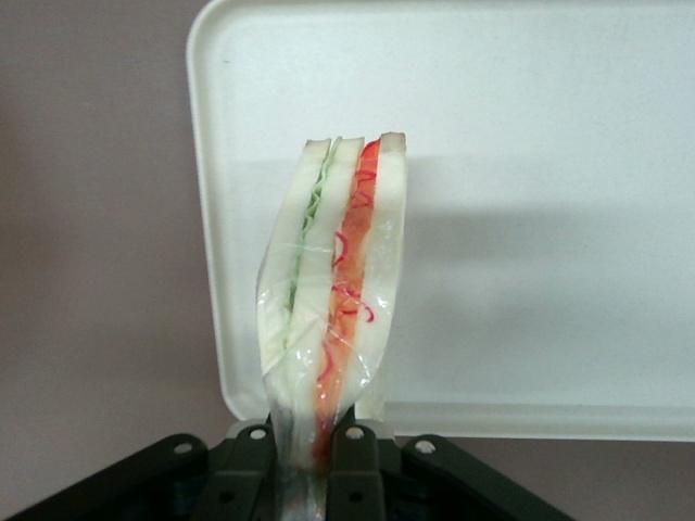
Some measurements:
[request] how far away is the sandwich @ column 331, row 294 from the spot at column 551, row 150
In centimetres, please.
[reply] 17.0 centimetres
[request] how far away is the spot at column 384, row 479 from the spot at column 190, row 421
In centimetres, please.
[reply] 24.3 centimetres
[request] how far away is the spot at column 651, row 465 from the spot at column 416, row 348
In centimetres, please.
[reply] 18.5 centimetres
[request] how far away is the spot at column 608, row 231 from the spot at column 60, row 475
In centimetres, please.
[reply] 42.8 centimetres
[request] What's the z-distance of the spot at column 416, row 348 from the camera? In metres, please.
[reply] 0.276 metres
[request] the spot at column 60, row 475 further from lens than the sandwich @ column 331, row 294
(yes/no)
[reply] Yes
